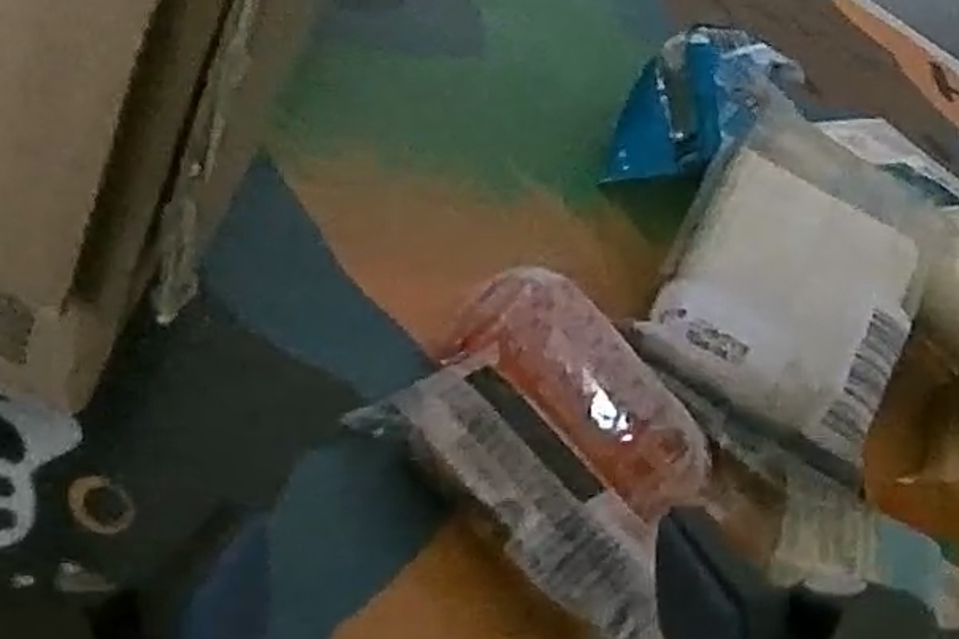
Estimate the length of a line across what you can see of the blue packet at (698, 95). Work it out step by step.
True size ≈ 5.6 cm
Endpoints: (600, 181), (762, 41)
Size in pixels = √((762 - 600)² + (181 - 41)²) = 214 px
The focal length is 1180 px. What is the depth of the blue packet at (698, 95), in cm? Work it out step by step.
Distance from the camera = focal length · true size / size in pixels = 1180 · 5.6 / 214 = 30.9 cm
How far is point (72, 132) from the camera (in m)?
0.13
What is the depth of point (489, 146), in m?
0.29
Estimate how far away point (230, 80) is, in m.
0.13
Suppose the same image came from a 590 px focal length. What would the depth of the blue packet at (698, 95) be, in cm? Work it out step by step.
Distance from the camera = focal length · true size / size in pixels = 590 · 5.6 / 214 = 15.4 cm
